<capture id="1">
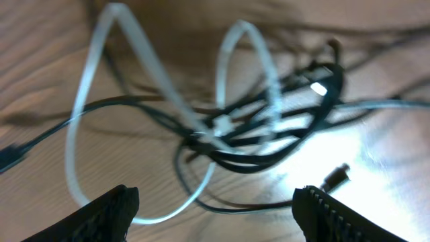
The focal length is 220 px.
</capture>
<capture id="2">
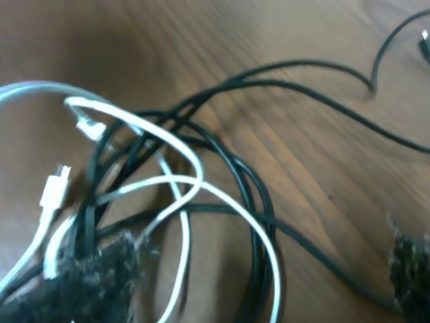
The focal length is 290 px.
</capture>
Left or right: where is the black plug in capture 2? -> right
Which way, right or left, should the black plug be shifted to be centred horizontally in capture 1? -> right
